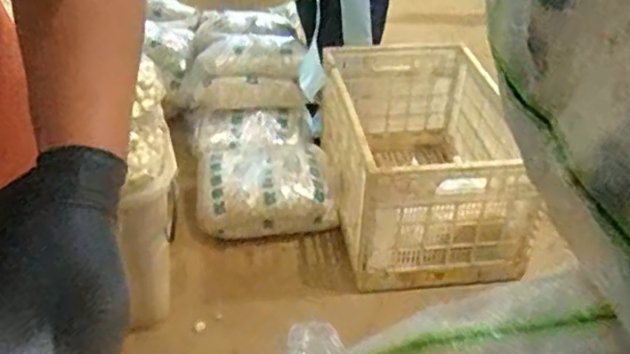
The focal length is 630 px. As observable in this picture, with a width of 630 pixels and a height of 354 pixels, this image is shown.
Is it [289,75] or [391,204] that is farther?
[289,75]

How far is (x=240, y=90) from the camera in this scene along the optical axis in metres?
1.535

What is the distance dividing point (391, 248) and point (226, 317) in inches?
14.71

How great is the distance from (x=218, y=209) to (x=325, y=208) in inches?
9.51

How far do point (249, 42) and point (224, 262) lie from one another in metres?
0.565

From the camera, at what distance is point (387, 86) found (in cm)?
164.1

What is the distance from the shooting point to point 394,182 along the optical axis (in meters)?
1.196

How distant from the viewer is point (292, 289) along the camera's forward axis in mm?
1383

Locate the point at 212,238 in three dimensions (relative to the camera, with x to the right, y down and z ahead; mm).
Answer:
(-241, 145, 1481)

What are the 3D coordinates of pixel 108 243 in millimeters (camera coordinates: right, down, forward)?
(-116, 37, 356)

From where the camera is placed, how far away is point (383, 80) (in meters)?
1.626

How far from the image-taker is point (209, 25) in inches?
71.56

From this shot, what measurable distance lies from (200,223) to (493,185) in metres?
0.683

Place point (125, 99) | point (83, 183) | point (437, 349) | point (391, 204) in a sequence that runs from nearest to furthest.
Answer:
point (437, 349) → point (83, 183) → point (125, 99) → point (391, 204)

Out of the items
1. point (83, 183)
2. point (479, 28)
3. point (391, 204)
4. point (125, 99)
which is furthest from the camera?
point (479, 28)

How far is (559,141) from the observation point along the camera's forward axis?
163 mm

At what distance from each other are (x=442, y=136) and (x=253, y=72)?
1.915ft

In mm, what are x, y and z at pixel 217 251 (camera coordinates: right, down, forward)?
(-222, 169, 1444)

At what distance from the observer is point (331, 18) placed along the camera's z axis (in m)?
1.543

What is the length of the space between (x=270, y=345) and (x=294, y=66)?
0.706 m

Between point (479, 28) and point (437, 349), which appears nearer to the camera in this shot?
point (437, 349)

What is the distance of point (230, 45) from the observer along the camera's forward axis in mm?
1600
